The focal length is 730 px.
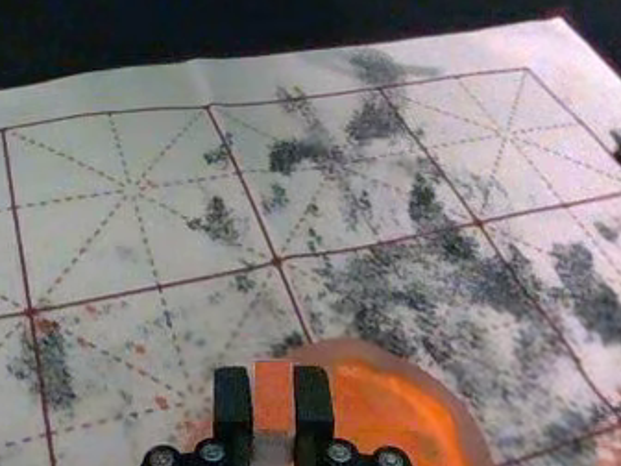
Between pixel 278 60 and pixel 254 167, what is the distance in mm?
88

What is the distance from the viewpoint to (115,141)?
1.081ft

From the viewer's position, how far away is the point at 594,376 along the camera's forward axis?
29.5cm

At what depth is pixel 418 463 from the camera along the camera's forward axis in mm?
240

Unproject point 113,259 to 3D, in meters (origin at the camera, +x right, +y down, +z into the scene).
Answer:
(-0.079, 0.011, 0.288)

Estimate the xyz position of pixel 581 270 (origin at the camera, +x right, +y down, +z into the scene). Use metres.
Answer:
(0.116, 0.015, 0.331)

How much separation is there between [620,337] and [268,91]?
196mm

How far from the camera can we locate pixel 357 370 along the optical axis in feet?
0.840

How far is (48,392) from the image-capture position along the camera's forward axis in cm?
24.7

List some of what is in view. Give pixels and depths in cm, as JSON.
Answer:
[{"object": "small block", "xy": [276, 402], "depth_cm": 15.4}, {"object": "orange dish", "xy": [472, 461], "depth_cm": 24.3}]

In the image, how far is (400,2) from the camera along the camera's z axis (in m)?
0.457

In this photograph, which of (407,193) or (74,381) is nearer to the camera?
(74,381)

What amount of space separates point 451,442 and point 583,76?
0.270 metres

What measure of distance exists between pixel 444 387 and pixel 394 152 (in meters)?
0.138

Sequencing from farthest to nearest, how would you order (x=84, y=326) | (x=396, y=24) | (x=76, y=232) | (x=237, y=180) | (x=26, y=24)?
(x=396, y=24) → (x=26, y=24) → (x=237, y=180) → (x=76, y=232) → (x=84, y=326)

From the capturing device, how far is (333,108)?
0.377 meters

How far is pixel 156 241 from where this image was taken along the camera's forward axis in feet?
0.975
